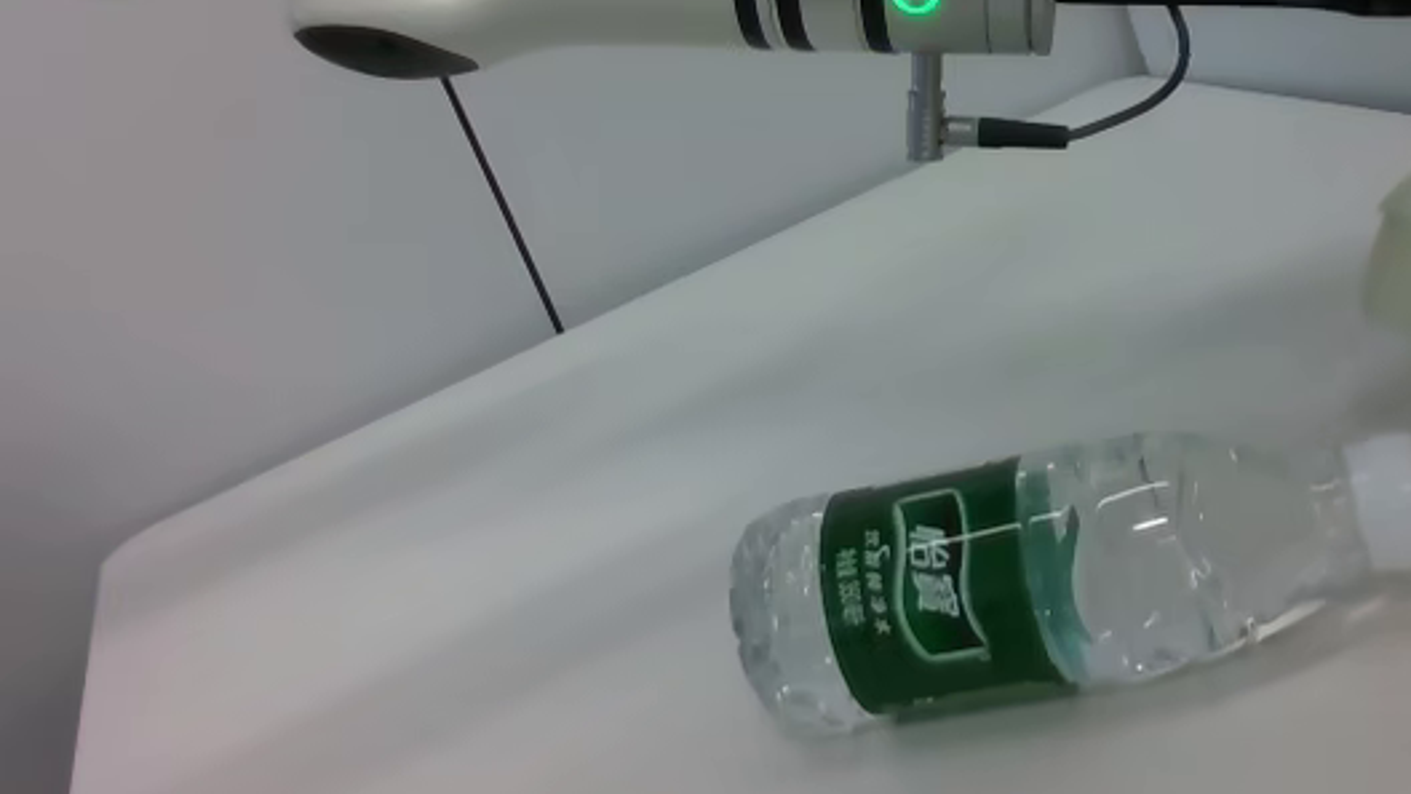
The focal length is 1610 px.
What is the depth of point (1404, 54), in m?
0.727
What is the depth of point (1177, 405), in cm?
54.9
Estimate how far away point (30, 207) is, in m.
0.754
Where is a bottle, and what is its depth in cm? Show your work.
Pixel: (1070, 576)
Opposite edges: (1061, 448), (1102, 688)
Apparent span = sqrt((1102 - 1061)^2 + (688 - 448)^2) = 243 px
Real span: about 6.0 cm
Distance from the camera = focal length * real span / apparent span = 1610 * 6.0 / 243 = 39.8 cm
